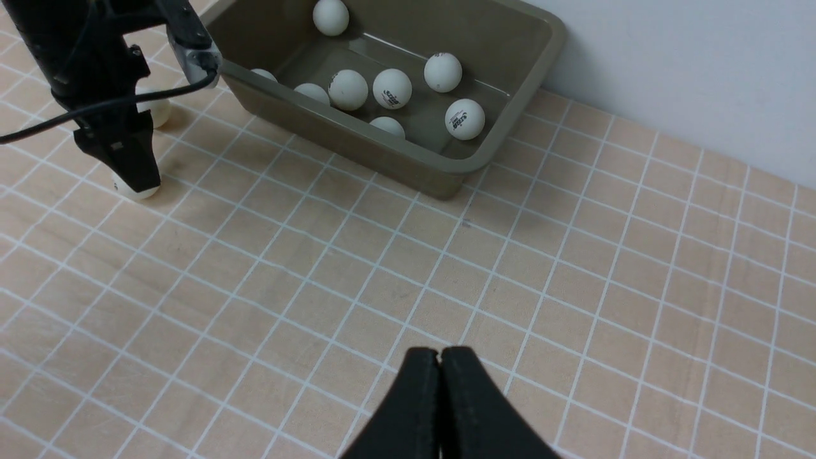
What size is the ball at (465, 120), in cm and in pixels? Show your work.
True size ≈ 3.9 cm
Edges: (465, 99), (465, 139)
Apparent size = 139 − 99 = 40 px
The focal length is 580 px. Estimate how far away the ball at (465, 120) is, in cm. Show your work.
Distance = focal length × true size / apparent size = 580 × 3.9 / 40 = 56.5 cm
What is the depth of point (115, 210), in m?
0.53
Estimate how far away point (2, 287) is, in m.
0.48
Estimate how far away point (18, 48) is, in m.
0.63
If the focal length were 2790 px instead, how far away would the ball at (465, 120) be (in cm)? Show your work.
Distance = focal length × true size / apparent size = 2790 × 3.9 / 40 = 272.0 cm
